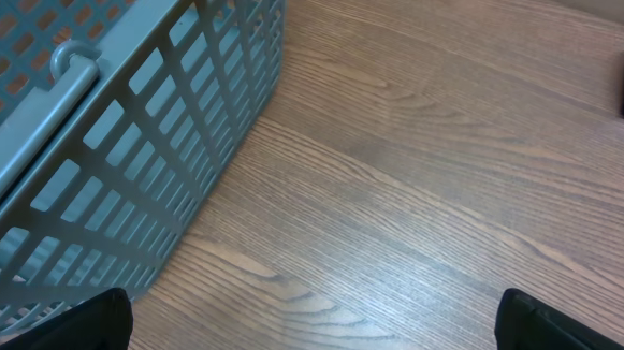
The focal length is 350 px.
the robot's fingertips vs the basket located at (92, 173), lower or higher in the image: lower
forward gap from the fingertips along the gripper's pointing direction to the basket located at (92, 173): 91mm
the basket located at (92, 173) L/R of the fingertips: left
